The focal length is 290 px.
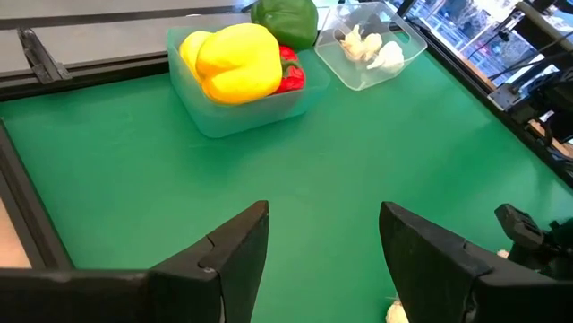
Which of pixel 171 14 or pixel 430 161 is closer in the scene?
pixel 430 161

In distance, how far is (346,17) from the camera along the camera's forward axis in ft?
1.992

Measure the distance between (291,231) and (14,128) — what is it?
0.291 m

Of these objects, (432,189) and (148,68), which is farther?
(432,189)

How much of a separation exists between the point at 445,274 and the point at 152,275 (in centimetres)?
5.7

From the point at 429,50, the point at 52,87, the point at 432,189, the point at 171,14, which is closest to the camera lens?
the point at 52,87

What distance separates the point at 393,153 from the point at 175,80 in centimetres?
34.2

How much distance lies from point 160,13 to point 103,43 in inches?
17.90

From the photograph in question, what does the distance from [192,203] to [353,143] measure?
0.258 metres

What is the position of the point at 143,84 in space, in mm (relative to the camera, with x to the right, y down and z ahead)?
(-180, -98, 356)

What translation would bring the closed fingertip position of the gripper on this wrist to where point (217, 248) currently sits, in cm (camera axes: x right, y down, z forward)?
(-2.7, 0.1, -4.2)

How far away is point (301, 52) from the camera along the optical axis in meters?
0.405

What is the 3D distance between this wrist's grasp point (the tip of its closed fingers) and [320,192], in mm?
266

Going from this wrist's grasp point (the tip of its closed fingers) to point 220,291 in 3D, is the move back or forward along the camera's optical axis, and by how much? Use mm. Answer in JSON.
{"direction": "back", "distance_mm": 50}

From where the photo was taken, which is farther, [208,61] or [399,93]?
[399,93]

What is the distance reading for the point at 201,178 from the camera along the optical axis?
32.0 centimetres

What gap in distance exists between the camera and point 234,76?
0.867ft

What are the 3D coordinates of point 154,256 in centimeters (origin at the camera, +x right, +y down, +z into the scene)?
(-12.3, 8.3, 26.2)

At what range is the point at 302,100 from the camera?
1.273 ft

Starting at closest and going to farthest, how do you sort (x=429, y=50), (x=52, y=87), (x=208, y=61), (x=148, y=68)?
(x=208, y=61)
(x=52, y=87)
(x=148, y=68)
(x=429, y=50)

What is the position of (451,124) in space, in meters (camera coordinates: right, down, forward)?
(0.337, -0.083, 0.598)

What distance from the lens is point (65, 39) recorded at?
1344 mm

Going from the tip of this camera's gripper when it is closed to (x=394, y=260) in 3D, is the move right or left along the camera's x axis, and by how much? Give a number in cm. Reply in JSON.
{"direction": "right", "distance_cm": 2.1}

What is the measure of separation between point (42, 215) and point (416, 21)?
2.998ft

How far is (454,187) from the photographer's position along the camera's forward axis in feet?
1.600

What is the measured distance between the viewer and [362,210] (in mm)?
383

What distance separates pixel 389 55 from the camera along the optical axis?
0.559m
